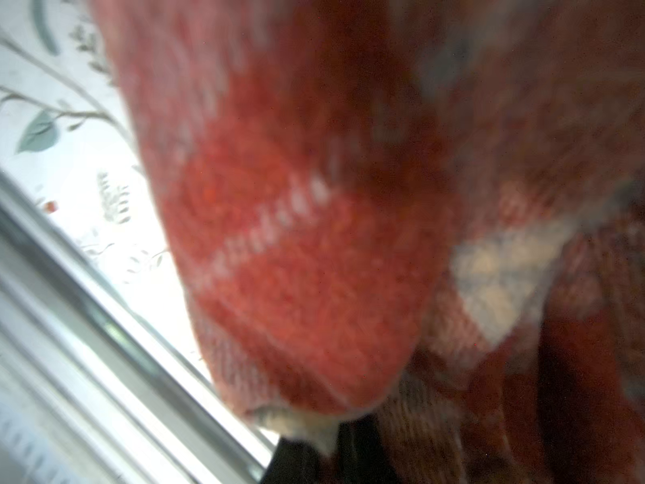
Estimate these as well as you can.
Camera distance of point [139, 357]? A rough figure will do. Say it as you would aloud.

Seventeen centimetres.

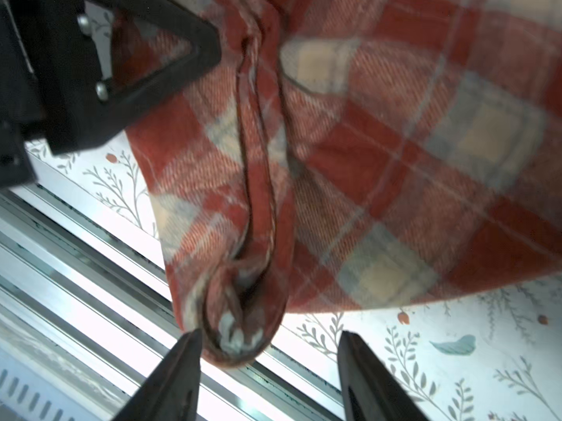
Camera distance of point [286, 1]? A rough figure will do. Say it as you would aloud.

Fifteen centimetres.

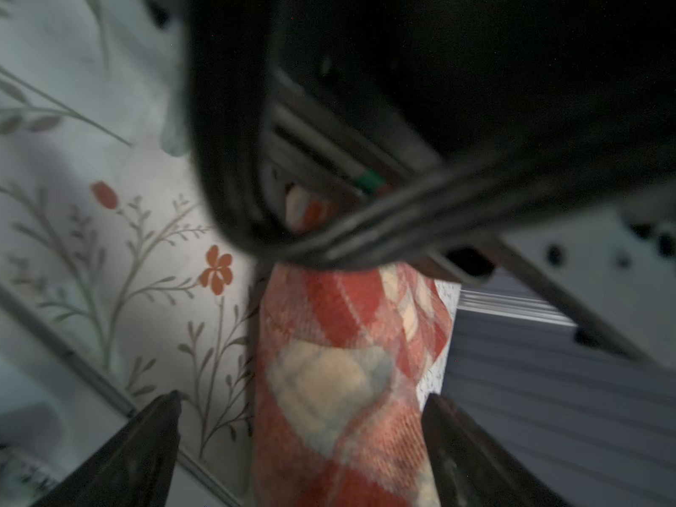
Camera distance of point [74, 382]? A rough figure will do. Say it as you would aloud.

Eight centimetres.

